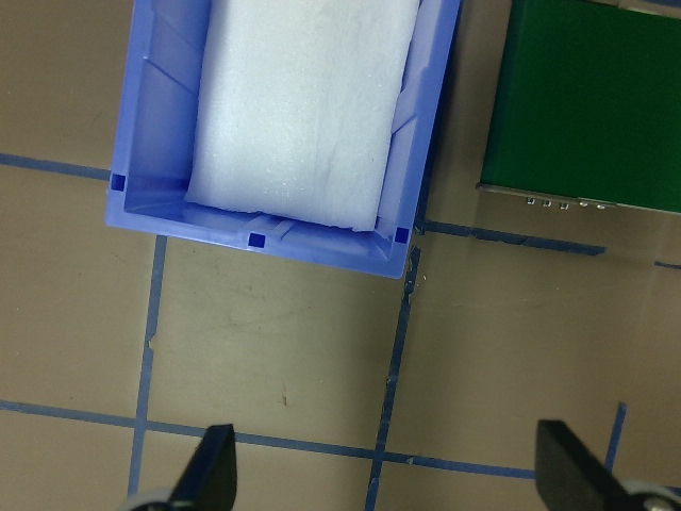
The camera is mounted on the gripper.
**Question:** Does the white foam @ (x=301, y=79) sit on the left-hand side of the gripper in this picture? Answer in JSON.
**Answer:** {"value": true}

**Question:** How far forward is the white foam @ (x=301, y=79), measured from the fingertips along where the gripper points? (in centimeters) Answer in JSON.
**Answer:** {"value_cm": 28.0}

